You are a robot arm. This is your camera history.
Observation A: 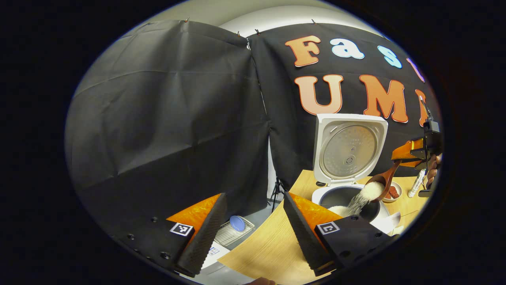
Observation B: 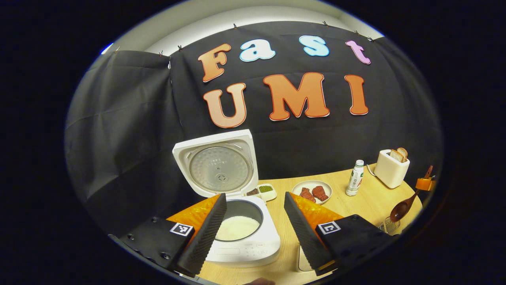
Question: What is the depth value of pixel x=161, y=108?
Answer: 72.8 cm

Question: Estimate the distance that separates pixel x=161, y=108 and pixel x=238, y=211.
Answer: 92.6 cm

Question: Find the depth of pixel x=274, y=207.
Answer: 50.2 cm

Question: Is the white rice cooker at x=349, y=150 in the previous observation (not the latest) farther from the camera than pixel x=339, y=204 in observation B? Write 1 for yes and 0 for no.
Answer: 0

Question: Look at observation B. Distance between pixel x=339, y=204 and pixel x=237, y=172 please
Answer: 46.7 cm

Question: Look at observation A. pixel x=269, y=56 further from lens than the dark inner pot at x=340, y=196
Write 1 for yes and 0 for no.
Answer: 1

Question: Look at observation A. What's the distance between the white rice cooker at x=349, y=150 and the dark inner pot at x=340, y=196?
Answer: 19.1 cm

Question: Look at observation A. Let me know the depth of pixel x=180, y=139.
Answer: 46.1 cm

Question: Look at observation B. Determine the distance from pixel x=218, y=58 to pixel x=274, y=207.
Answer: 109.3 cm

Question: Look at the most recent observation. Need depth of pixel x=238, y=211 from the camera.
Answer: 41.3 cm

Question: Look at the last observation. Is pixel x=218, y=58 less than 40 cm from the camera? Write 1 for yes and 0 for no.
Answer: 0

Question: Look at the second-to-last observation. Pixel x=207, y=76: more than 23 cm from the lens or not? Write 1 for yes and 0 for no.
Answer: 1

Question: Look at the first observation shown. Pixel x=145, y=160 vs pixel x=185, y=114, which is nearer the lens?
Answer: pixel x=145, y=160

